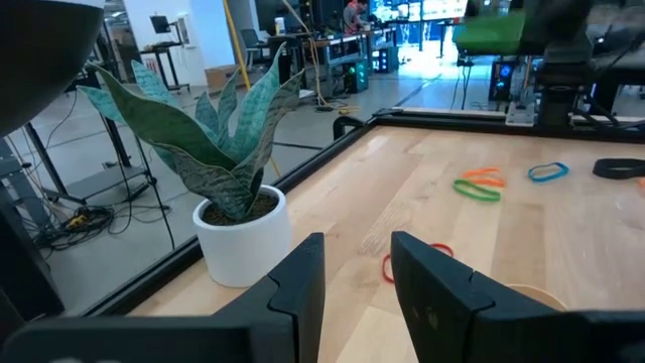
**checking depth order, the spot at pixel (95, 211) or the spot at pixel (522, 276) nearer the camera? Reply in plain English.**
The spot at pixel (522, 276) is closer to the camera.

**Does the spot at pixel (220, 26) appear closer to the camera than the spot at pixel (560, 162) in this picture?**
No

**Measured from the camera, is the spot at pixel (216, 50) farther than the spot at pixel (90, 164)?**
Yes

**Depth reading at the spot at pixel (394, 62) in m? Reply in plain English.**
4.82 metres.

